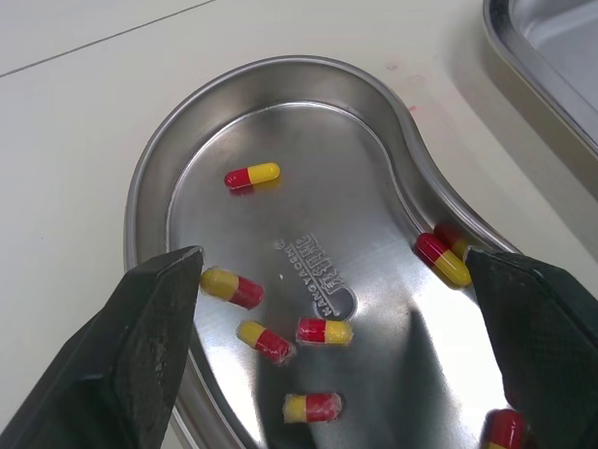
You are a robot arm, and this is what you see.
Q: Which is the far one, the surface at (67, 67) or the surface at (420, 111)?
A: the surface at (67, 67)
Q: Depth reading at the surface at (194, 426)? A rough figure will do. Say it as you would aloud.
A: one hundred twelve millimetres
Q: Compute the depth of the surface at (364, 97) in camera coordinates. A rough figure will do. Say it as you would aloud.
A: one hundred fifty millimetres
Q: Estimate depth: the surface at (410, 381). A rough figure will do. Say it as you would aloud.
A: one hundred eighteen millimetres
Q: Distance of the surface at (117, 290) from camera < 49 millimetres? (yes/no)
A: no
